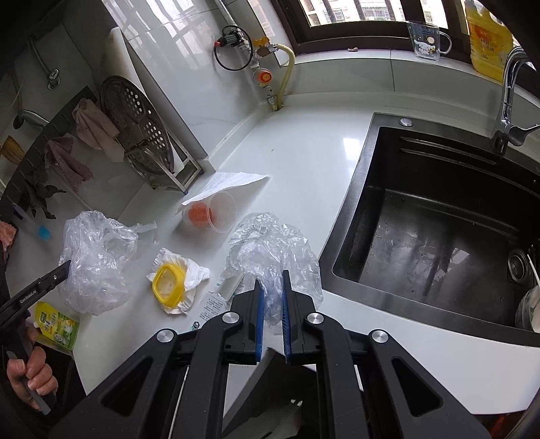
Question: From the printed packet located at x=216, y=304, how far is the counter located at x=304, y=149?
Answer: Estimated: 345 millimeters.

Question: Which sits closer to the camera, the counter located at x=304, y=149 or the white paper wad located at x=194, y=270, in this frame?
Answer: The white paper wad is closer to the camera.

Question: Does point x=193, y=93 or the printed packet located at x=216, y=304 sit farther from the camera?
Answer: Point x=193, y=93 sits farther back.

Question: Less than 200 millimeters from the camera: is that where the yellow lid located at x=168, y=284 is? Write 1 for yes and 0 for no.
Answer: 0

Question: Which is the closer of the two, point x=243, y=373 or the sink located at x=439, y=216?
Answer: It's point x=243, y=373.

Question: distance from camera to point x=243, y=65?
Answer: Around 441 millimeters.

Question: Give me the difference in range between point x=145, y=199 and point x=411, y=78, the first being farther.
Answer: 281 millimeters behind.

